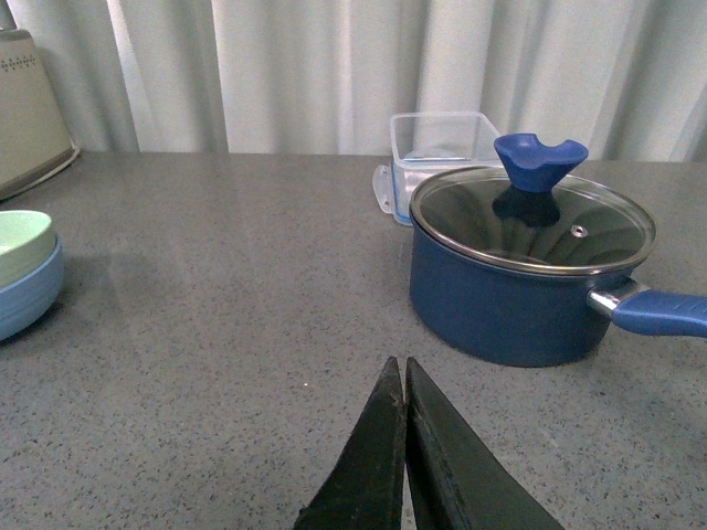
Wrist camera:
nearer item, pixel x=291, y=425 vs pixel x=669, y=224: Pixel x=291, y=425
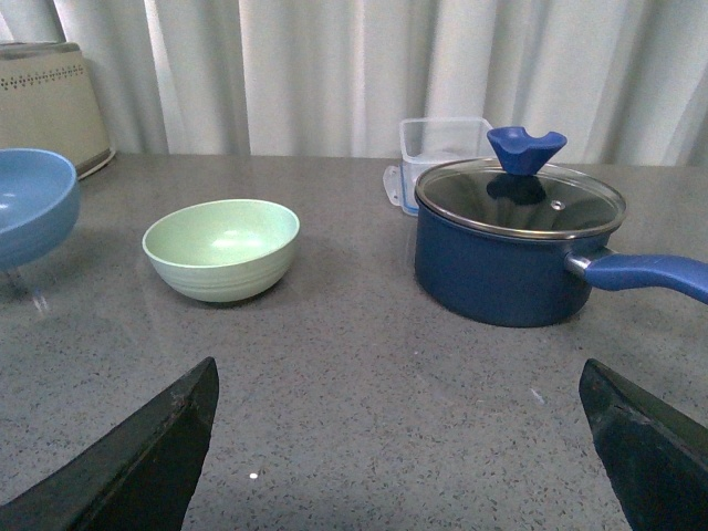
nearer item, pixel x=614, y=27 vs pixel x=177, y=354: Pixel x=177, y=354
